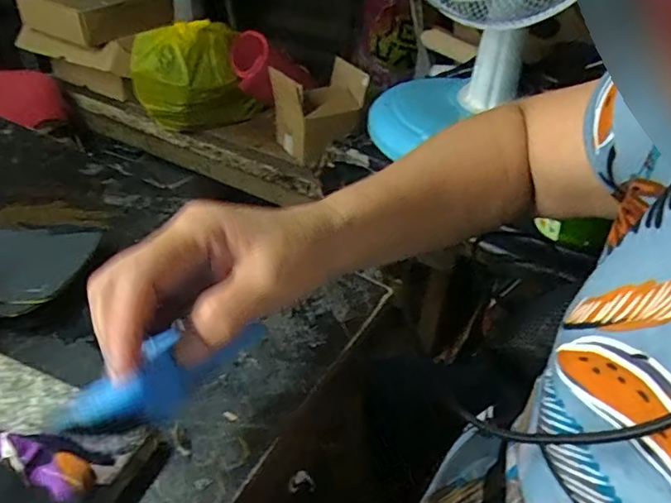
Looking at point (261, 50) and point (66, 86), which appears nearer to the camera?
point (261, 50)

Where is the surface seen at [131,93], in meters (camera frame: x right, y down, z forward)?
(-0.500, -0.386, 1.269)

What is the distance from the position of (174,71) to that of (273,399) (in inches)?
33.84

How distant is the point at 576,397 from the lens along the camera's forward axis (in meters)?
0.253

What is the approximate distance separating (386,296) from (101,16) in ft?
3.372

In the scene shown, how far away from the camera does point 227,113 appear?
44.40 inches

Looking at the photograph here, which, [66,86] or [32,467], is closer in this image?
[32,467]

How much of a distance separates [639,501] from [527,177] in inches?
8.37

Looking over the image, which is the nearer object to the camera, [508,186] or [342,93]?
[508,186]

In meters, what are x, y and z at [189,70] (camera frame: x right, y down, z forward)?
(-0.288, -0.357, 1.025)

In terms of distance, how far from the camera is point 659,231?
0.235 meters

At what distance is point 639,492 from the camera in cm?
21.8

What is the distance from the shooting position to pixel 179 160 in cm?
121.6

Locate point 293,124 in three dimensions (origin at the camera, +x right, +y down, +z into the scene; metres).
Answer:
(-0.085, -0.257, 1.050)

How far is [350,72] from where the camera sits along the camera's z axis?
102.4 centimetres

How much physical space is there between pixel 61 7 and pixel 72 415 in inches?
45.05

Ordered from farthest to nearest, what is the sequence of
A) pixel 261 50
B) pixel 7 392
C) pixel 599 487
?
pixel 261 50
pixel 7 392
pixel 599 487

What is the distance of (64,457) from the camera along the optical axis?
0.272 metres

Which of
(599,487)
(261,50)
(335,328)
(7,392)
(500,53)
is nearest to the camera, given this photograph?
(599,487)

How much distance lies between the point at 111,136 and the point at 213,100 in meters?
0.420

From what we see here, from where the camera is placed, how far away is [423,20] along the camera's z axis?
1651mm

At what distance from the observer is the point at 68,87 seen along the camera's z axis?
1.320 metres

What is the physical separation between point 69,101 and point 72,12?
11.48 inches
